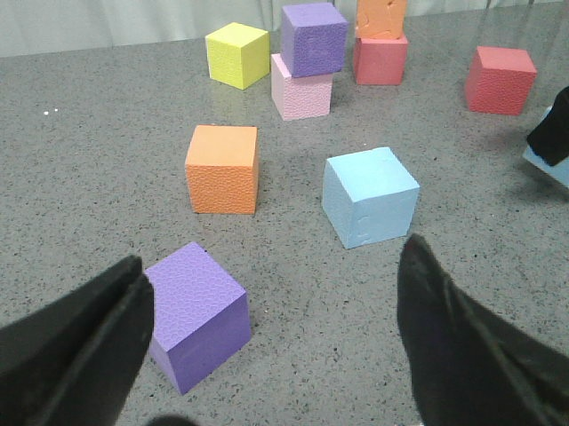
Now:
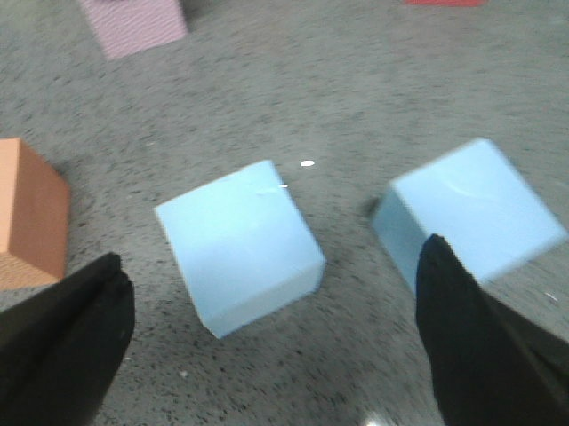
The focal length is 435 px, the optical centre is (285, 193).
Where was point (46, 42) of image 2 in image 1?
[247, 110]
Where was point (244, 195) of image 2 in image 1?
[374, 159]
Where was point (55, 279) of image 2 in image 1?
[253, 208]
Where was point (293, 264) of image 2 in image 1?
[402, 187]
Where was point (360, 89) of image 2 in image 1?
[438, 147]
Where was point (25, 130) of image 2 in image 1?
hidden
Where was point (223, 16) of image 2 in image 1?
[351, 107]
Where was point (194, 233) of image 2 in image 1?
[347, 170]
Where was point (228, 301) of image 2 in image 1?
[366, 197]
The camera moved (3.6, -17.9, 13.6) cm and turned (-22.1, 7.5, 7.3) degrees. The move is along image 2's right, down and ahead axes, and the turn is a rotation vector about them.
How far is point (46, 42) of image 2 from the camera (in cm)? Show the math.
Same point in image 1: (247, 110)
Lens distortion: small
With the camera's turn undone = (247, 110) rotated by (22.1, -7.5, -7.3) degrees = (152, -82)
Parallax in y = -82 - 42 = -124 px
Pixels from centre = -82 - 193 = -275 px
Depth = (focal length * move down - pixels from centre * move ahead) / parallax = (435 * (-17.9) - (-275) * 13.6) / (-124) = (-7786.5 - (-3740)) / (-124) = -4046.5 / (-124) = 32.6 cm
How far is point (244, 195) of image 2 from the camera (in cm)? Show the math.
Same point in image 1: (374, 159)
Lens distortion: small
With the camera's turn undone = (374, 159) rotated by (22.1, -7.5, -7.3) degrees = (305, -31)
Parallax in y = -31 - 195 = -226 px
Pixels from centre = -31 - 193 = -224 px
Depth = (focal length * move down - pixels from centre * move ahead) / parallax = (435 * (-17.9) - (-224) * 13.6) / (-226) = (-7786.5 - (-3046.4)) / (-226) = -4740.1 / (-226) = 21.0 cm
